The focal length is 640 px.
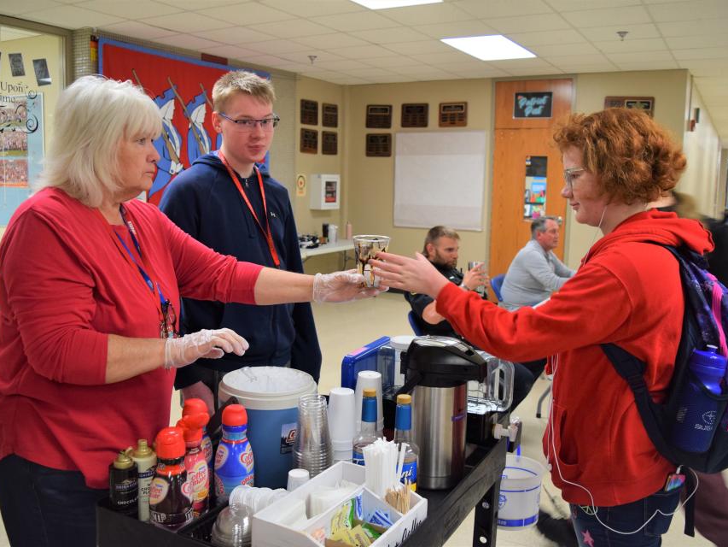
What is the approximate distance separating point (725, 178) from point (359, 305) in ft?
66.7

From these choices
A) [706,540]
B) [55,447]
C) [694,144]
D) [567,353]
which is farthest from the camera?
[694,144]

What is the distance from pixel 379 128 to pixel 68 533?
8491 millimetres

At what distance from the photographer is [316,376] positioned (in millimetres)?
2599

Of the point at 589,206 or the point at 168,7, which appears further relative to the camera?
the point at 168,7

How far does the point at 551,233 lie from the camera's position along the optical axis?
4837mm

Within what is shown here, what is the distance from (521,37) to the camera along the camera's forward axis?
6.12 meters

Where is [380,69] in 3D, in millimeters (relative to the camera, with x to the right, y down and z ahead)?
(203, -2558, 8078)

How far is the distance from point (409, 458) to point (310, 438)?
231 millimetres

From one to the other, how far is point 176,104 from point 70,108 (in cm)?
553

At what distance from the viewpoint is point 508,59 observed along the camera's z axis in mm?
7222

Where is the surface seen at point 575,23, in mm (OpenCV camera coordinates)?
(1819, -2147, 5570)

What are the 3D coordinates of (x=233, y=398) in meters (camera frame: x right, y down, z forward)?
(-0.30, 0.28, 1.45)

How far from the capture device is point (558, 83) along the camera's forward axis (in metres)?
8.12

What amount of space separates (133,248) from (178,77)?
5.64 metres

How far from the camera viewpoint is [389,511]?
131cm

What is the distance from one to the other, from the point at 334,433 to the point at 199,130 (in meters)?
6.06

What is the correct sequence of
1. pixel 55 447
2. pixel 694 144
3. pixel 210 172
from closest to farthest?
pixel 55 447 → pixel 210 172 → pixel 694 144

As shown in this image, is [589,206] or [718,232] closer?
[589,206]

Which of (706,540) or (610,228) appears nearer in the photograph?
(610,228)

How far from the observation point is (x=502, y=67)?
7758mm

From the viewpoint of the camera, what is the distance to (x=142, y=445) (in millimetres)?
1330

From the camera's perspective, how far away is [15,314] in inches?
53.8
